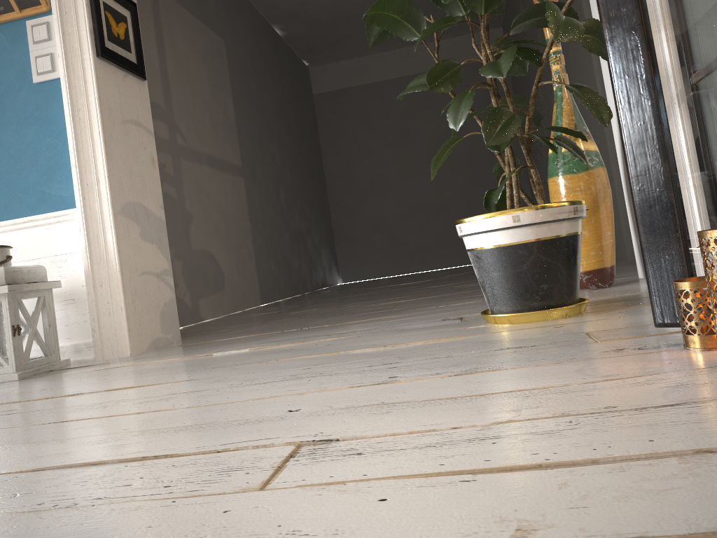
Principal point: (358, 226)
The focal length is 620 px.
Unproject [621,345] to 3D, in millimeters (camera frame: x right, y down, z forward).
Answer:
(474, 213, 1116)

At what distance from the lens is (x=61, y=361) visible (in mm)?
2303

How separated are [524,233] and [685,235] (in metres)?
0.48

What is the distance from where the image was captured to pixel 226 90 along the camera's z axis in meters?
5.14

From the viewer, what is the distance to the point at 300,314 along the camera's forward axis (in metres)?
3.26

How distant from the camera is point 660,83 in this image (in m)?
1.14

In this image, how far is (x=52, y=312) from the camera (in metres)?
2.33

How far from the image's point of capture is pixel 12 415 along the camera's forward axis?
1.36m

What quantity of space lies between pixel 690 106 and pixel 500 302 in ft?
2.38

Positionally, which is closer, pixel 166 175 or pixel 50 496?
pixel 50 496

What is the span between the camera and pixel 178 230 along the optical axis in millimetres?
3874

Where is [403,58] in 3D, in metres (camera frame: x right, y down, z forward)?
(0.61, -2.26, 8.32)

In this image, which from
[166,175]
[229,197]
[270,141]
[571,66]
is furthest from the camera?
[270,141]

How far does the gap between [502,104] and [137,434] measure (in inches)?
57.2

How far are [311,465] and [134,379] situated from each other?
43.9 inches

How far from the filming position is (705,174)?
3.57 feet

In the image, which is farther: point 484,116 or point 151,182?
point 484,116

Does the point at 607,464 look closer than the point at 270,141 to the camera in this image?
Yes

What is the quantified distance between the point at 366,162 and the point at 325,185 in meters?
0.63

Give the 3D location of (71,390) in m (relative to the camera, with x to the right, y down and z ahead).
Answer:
(-0.75, 0.43, 1.62)

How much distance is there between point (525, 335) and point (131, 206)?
1.74 m

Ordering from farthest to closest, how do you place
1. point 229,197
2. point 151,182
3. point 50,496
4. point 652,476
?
1. point 229,197
2. point 151,182
3. point 50,496
4. point 652,476

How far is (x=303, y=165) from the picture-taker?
24.1 feet
